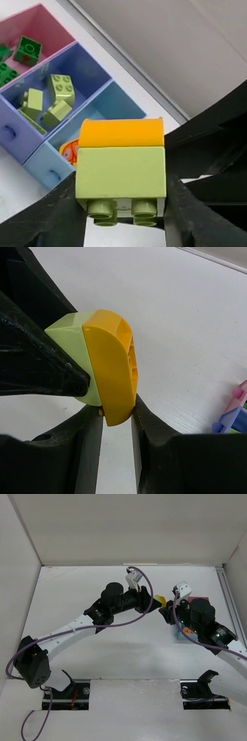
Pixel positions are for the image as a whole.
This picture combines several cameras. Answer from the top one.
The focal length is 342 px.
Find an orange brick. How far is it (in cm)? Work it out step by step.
Pixel: (121, 132)
Endpoints: (80, 133), (163, 132)
Span in pixels = sqrt((163 - 80)**2 + (133 - 132)**2) = 83 px
Real span ~ 3.1 cm
Depth = focal length * real span / span in pixels = 342 * 3.1 / 83 = 12.8 cm
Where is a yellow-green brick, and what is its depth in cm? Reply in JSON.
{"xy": [121, 174], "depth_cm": 11.8}
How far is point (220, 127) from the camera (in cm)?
16.8
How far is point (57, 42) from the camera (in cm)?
50.6
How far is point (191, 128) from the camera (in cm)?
17.4
